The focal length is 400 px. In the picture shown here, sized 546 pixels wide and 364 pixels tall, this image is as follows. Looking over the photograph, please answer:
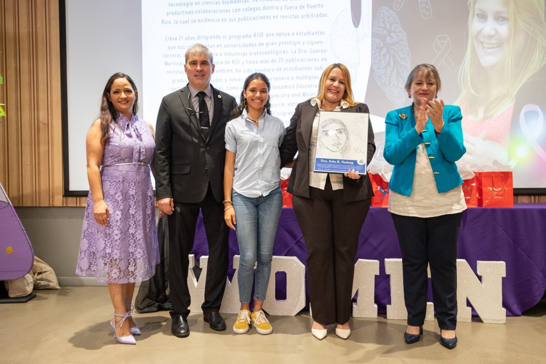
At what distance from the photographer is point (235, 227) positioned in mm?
2531

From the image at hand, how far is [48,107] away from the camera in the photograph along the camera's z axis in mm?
3840

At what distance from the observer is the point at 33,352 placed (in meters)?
2.34

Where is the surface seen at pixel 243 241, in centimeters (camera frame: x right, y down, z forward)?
(-18, 37, 249)

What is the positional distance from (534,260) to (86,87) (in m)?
4.01

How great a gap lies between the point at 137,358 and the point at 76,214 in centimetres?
216

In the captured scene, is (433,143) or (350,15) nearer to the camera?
(433,143)

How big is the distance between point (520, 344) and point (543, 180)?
162 centimetres

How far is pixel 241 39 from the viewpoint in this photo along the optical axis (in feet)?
11.8

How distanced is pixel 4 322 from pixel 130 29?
2.64 m

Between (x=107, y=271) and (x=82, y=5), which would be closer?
(x=107, y=271)

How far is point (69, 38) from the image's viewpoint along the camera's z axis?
3797mm

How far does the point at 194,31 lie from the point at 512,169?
9.87 feet

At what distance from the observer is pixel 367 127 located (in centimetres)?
234

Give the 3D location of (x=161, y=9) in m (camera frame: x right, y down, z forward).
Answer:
(-1.02, -1.57, 3.68)

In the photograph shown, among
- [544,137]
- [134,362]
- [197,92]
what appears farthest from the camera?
[544,137]

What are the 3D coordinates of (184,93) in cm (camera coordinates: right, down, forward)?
(-56, -56, 254)

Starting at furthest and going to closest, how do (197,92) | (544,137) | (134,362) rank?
(544,137)
(197,92)
(134,362)

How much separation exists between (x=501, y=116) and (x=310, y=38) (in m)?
1.75

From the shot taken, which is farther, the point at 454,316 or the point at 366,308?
the point at 366,308

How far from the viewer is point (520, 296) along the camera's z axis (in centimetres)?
285

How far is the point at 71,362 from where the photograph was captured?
2.19 metres

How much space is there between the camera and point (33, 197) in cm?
389
